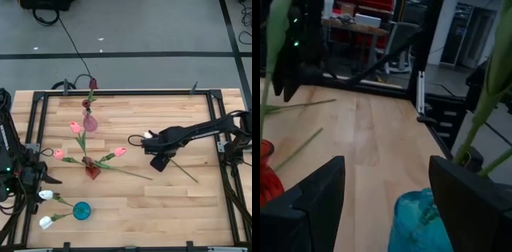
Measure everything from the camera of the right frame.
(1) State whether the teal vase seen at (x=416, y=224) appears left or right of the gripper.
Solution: right
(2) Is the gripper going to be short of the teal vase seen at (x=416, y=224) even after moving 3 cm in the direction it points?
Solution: Yes.
